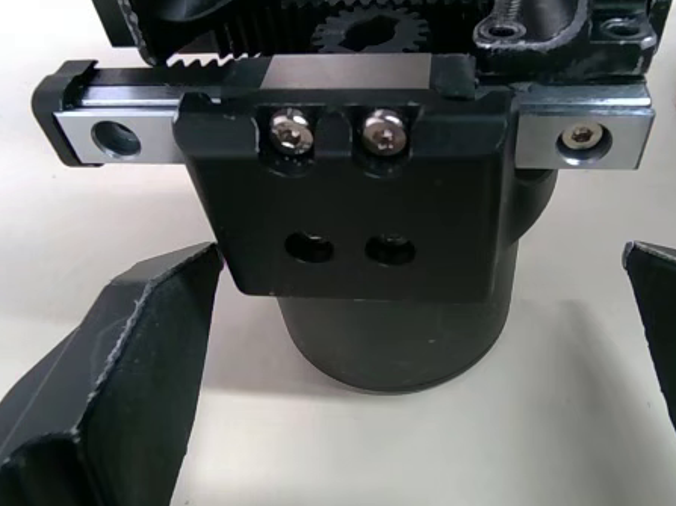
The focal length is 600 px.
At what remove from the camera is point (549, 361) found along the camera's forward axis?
0.360 feet

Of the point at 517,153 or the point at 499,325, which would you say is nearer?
the point at 517,153

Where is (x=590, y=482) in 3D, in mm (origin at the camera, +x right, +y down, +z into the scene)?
(41, 37, 95)

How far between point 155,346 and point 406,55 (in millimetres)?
47

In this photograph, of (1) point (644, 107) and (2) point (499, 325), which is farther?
(2) point (499, 325)

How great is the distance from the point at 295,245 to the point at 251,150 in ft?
0.05

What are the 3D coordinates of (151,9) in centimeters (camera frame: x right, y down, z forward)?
(-2.4, -3.1, 7.7)

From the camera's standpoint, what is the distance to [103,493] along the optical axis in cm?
6.3

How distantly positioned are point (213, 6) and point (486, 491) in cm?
8.5

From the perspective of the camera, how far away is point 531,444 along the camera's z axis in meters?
0.10

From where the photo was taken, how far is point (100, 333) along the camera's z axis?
0.07 m

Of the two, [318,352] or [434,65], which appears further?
[318,352]

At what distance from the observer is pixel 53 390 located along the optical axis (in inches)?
2.51

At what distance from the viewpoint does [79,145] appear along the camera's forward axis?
0.266 feet

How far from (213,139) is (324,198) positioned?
0.55 inches

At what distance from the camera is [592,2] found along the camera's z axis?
61 mm

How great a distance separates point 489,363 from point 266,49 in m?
0.07

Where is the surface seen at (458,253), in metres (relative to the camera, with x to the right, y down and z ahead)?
(0.015, 0.000, 0.073)

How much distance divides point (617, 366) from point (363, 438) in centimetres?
4.8

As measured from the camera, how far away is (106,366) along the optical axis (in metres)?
0.07

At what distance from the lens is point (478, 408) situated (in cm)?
10.6
